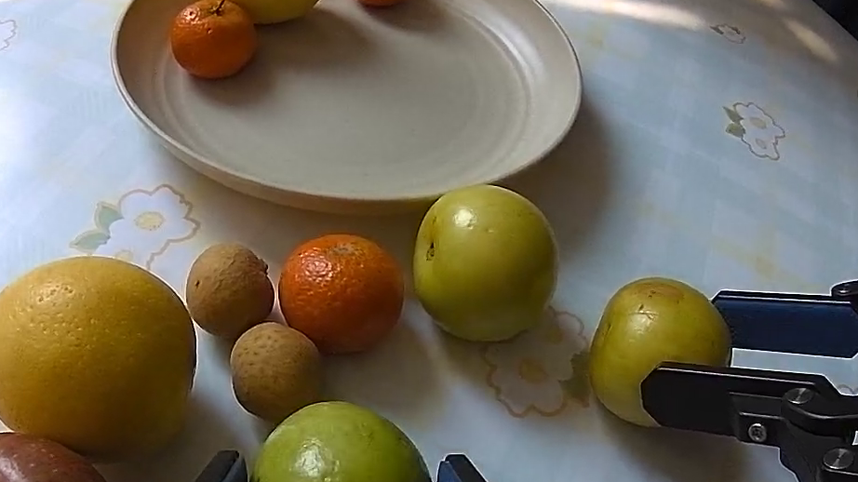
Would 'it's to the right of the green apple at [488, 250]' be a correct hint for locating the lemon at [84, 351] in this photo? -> no
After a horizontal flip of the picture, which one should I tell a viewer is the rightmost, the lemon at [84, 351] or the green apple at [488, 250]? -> the lemon
